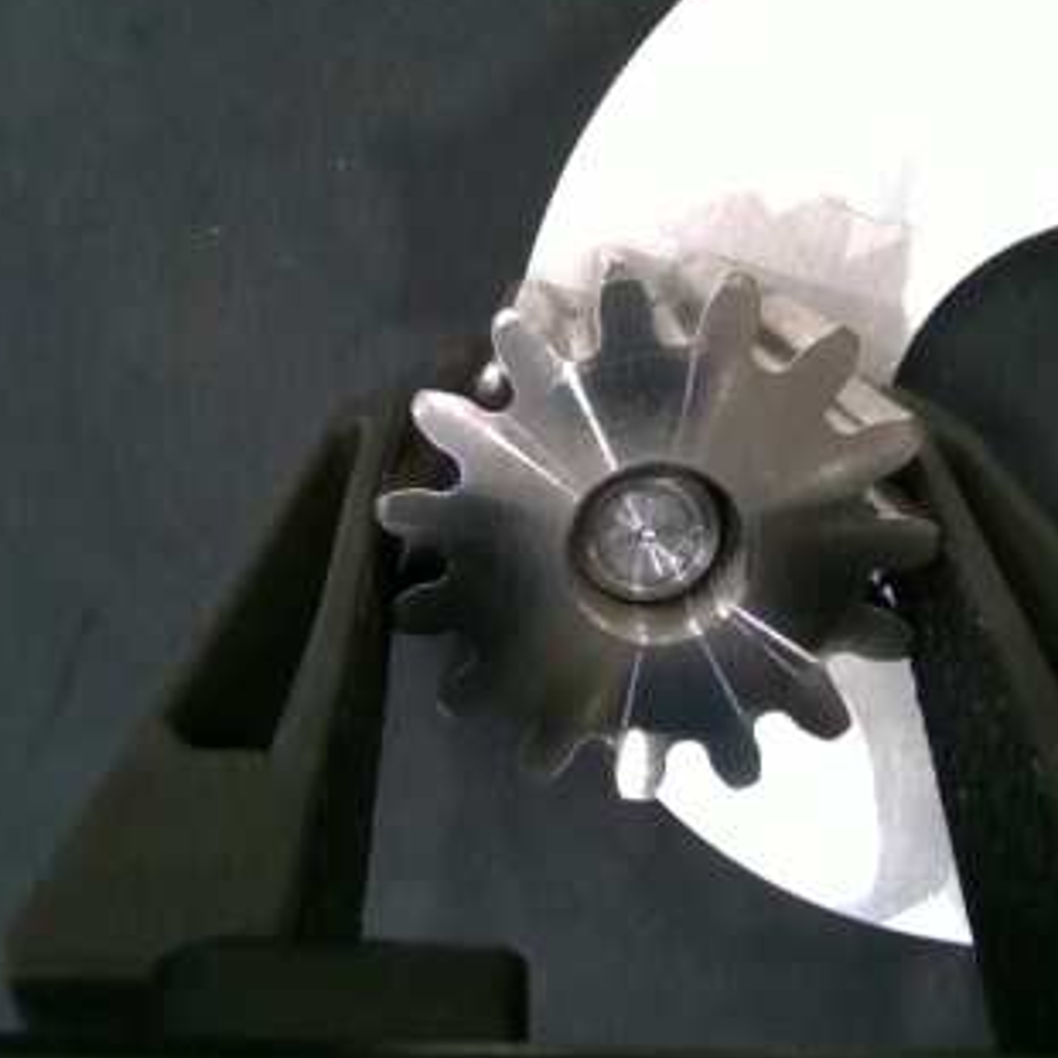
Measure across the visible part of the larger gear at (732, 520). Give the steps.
Physical size ≈ 5.0 cm
Edges: (380, 503), (932, 531)
Size in pixels = √((932 - 380)² + (531 - 503)²) = 553 px
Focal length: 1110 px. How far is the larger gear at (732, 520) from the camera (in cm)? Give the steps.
Depth = focal length · physical size / size in pixels = 1110 · 5.0 / 553 = 10.0 cm
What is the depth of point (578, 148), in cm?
11.6
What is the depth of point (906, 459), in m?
0.100
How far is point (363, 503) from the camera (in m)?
0.099
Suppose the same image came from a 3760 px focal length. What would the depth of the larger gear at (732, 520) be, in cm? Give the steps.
Depth = focal length · physical size / size in pixels = 3760 · 5.0 / 553 = 34.0 cm
